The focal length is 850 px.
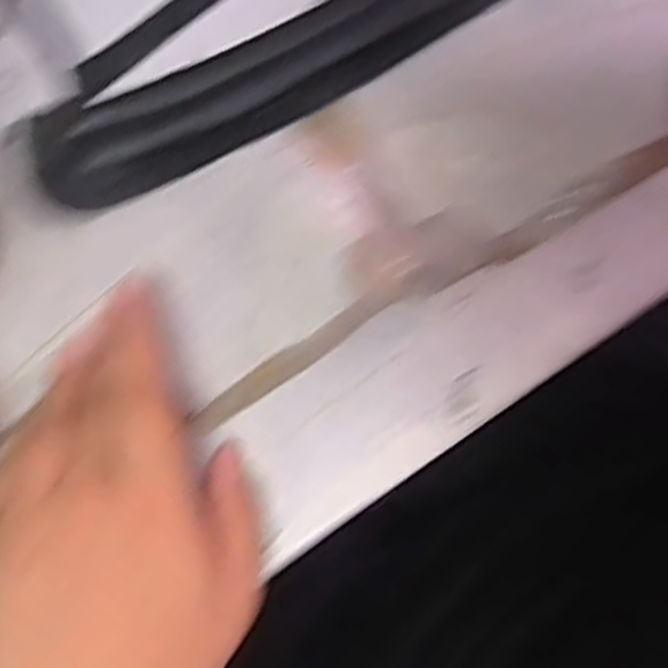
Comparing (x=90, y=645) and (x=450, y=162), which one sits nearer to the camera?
(x=90, y=645)

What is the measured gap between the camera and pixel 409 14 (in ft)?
1.162

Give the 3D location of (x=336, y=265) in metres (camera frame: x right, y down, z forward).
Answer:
(0.001, -0.025, 0.317)

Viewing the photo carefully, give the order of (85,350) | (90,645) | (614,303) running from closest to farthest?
1. (90,645)
2. (85,350)
3. (614,303)

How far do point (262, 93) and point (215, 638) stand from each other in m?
0.210

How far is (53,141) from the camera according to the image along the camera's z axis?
1.080 ft

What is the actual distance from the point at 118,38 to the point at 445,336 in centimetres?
18.5

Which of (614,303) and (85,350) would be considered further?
(614,303)

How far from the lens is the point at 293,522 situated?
311mm

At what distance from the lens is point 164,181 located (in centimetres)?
33.2

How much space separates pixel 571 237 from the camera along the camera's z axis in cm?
33.5

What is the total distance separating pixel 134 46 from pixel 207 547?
212 millimetres

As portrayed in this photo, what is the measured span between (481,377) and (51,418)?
0.523 ft

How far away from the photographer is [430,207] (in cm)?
33.5

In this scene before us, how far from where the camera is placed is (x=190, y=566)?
0.270m

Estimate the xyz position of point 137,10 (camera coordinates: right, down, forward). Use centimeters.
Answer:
(-8.3, -13.6, 36.5)

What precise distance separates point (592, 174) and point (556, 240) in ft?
0.088

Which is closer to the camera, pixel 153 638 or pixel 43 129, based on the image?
pixel 153 638

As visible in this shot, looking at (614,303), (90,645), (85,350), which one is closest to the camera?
(90,645)

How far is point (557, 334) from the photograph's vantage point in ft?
1.101

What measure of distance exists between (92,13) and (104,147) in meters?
0.068

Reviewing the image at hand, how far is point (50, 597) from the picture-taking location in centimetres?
25.2

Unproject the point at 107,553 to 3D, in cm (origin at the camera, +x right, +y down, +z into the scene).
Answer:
(-7.1, 6.9, 26.0)
